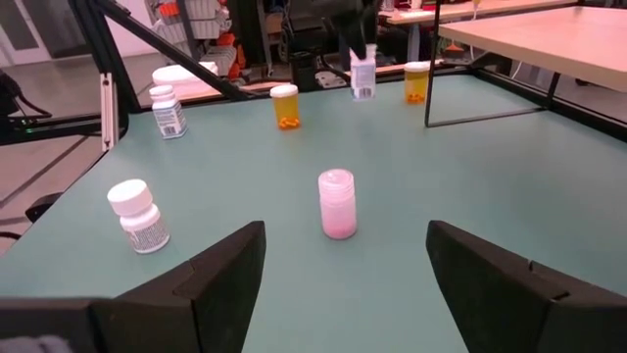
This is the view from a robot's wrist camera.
Question: If you set the small white-labelled bottle seen at (167, 104) next to the small pink translucent bottle seen at (336, 182) on a table, which would be smaller?
Answer: small pink translucent bottle

Question: From the camera's view, compared with the small white-labelled bottle seen at (167, 104), is the small pink translucent bottle seen at (336, 182) right or left?
Answer: right

Question: With the small pink translucent bottle seen at (336, 182) as the destination, does the small white-labelled bottle seen at (167, 104) travel closer to the camera or farther from the camera?
Answer: closer

Question: Is the small white-labelled bottle seen at (167, 104) down or up from the small pink translucent bottle seen at (336, 182), going by the image?
Answer: up

